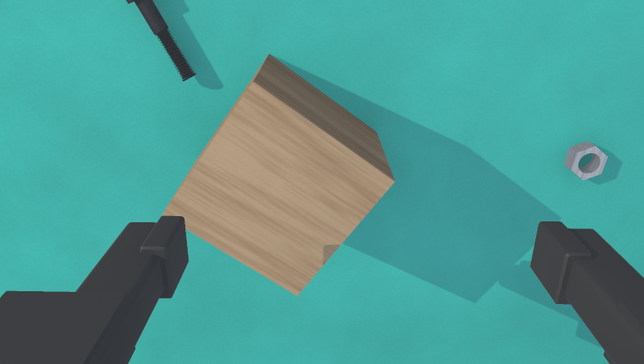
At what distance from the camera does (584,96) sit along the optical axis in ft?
0.656

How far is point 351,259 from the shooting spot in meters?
0.227

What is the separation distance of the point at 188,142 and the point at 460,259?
0.421 ft

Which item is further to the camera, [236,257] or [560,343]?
[560,343]

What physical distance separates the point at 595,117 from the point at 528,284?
0.080 meters

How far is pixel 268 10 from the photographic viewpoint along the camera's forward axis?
0.186 meters

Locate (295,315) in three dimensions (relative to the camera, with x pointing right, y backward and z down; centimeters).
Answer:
(-1.3, -23.9, 6.3)

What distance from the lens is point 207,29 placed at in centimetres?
18.9

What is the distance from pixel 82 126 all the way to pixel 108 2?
5.0 centimetres

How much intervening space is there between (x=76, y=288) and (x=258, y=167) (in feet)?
0.433

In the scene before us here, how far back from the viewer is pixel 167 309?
0.777 ft

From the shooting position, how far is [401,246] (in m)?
0.225

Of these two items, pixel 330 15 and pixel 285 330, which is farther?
pixel 285 330

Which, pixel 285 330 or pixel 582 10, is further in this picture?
pixel 285 330

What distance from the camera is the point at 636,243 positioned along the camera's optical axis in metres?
0.226

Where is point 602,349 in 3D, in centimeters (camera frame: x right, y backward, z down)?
(13.7, -24.8, 8.2)

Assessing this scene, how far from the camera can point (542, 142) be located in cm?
20.7
